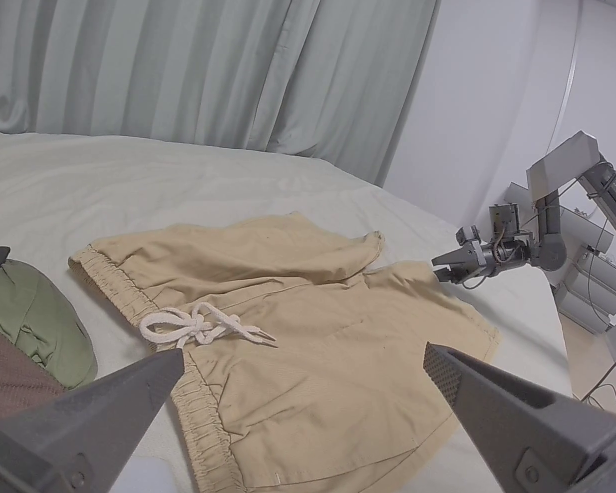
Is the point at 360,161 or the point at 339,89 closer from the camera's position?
the point at 339,89

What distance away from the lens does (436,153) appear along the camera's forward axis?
1.966 meters

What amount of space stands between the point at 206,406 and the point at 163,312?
88 mm

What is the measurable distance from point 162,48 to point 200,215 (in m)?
0.859

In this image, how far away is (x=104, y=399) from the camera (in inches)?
2.01

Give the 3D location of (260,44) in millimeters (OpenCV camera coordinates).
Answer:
(-223, -967, 1015)

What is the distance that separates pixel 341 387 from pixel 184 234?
261mm

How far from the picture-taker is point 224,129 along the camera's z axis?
1.176m

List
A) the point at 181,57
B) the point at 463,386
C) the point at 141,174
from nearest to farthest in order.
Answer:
the point at 463,386 < the point at 141,174 < the point at 181,57

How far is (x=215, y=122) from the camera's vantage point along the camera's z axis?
1120 mm

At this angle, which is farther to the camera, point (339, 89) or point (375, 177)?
point (375, 177)

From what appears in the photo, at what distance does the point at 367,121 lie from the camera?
1750 millimetres

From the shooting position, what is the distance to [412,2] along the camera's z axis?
4.424ft

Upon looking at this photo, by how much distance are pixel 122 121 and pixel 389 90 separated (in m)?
1.778

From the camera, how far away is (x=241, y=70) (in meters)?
1.044

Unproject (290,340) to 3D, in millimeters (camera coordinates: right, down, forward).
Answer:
(-19, 102, 275)

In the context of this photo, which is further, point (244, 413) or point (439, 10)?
point (439, 10)

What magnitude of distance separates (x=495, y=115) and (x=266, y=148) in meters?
1.851

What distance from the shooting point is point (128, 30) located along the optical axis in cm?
63.0

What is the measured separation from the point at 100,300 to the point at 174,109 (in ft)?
3.397

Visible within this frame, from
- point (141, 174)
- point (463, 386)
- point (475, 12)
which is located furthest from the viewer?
point (475, 12)

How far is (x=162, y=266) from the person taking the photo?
25.9 cm

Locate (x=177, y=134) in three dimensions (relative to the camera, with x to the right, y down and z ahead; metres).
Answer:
(-0.591, -0.501, 1.020)
